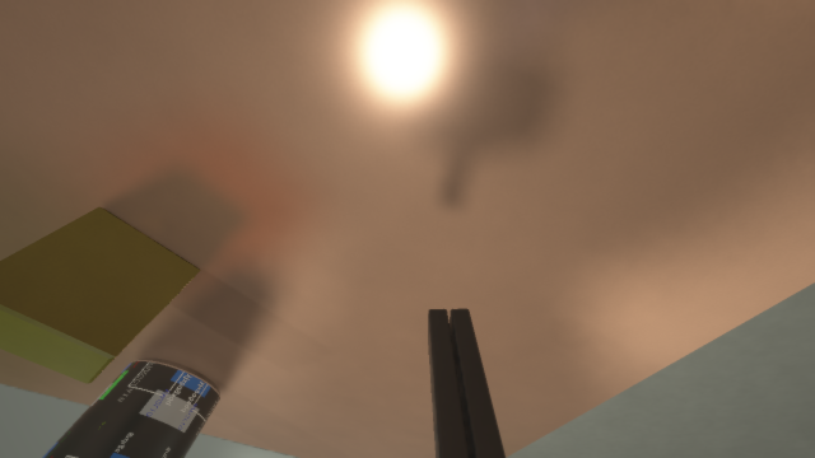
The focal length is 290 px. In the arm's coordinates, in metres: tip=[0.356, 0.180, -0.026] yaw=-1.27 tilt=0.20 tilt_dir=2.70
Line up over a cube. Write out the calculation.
Cube: at (85, 293)
Going straight down, the gripper lands at: (449, 245)
Error right in the picture: about -0.138 m
Error up in the picture: about -0.010 m
Picture right, in the arm's axes = (cos(yaw), sin(yaw)) = (cos(-1.27), sin(-1.27)) = (0.296, -0.955)
Picture up, in the arm's axes = (-sin(yaw), cos(yaw)) = (0.955, 0.296)
Move = error right * picture right + error up * picture up = -0.138 * (0.296, -0.955) + (-0.010) * (0.955, 0.296) = (-0.050, 0.129) m
Goal = tip + move = (0.356, 0.180) + (-0.050, 0.129) = (0.306, 0.309) m
Distance to move = sqrt((-0.050)^2 + 0.129^2) = 0.138 m
Lined up already (within 0.02 m)? 0.138 >= 0.02, so no
